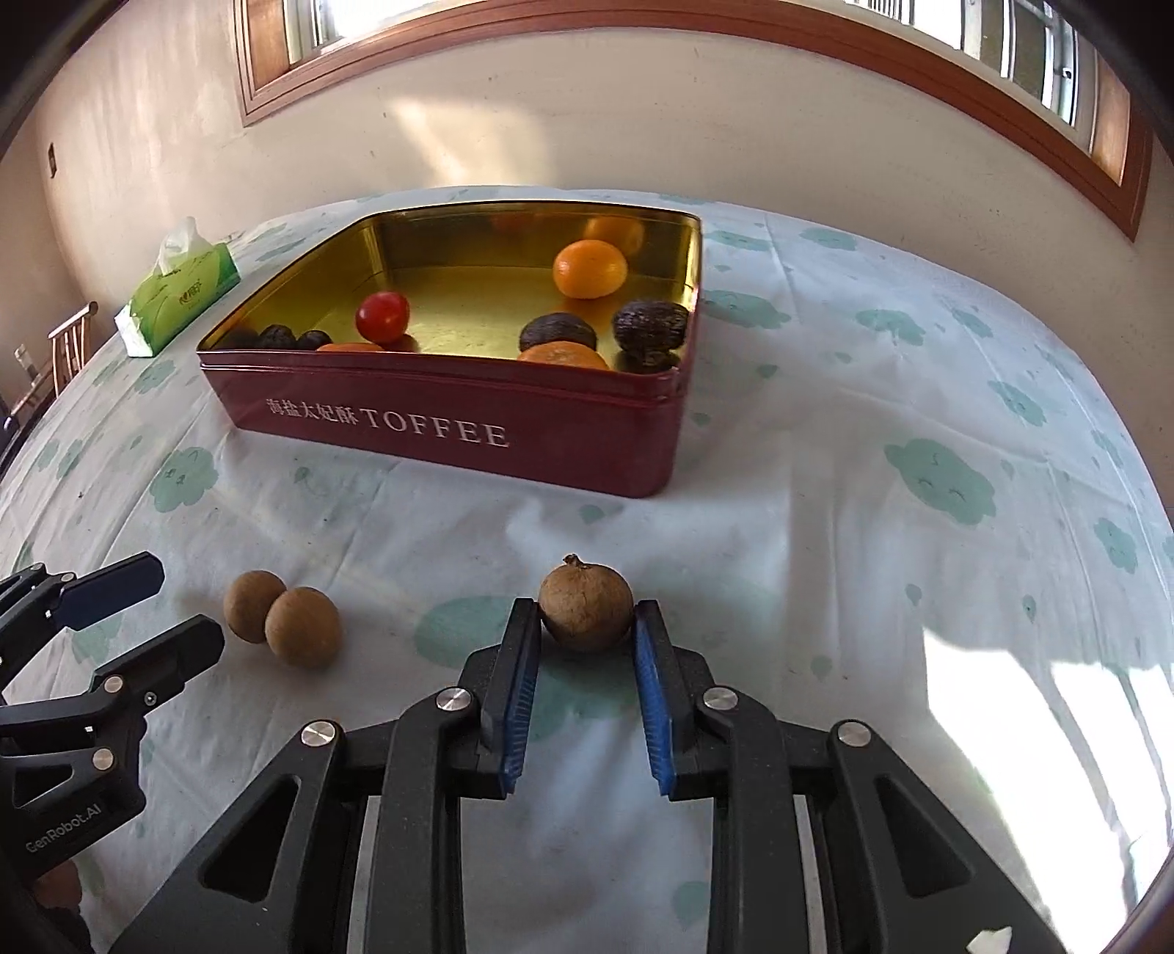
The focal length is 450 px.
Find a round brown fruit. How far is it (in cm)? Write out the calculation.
Position in the image: (585, 601)
Edges: (539, 590), (630, 622)
Span in pixels = √((630 - 539)² + (622 - 590)²) = 96 px
True span ≈ 2.5 cm
Depth = focal length × true span / span in pixels = 450 × 2.5 / 96 = 11.7 cm
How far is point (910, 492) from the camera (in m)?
0.15
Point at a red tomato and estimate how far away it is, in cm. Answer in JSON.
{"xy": [381, 319], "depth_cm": 20.7}
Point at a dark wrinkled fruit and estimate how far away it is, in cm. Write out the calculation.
Position in the image: (560, 326)
Edges: (521, 332), (594, 330)
Span in pixels = √((594 - 521)² + (332 - 330)²) = 73 px
True span ≈ 3.0 cm
Depth = focal length × true span / span in pixels = 450 × 3.0 / 73 = 18.5 cm
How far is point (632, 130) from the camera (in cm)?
43.0
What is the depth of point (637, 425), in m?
0.13
